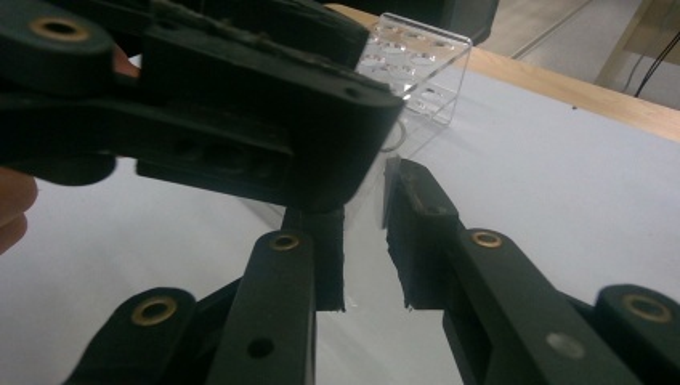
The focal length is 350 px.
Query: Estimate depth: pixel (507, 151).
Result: 27.4cm.
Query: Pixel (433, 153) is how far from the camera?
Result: 27.2cm.
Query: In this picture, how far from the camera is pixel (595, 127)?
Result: 29.5cm.
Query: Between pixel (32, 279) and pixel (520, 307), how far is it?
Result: 25.0cm.
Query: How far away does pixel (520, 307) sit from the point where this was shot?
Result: 6.1cm.
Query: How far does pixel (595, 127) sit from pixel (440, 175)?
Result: 15.6cm.
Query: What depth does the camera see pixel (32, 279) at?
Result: 19.8cm.
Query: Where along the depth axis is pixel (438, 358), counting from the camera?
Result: 16.9cm.
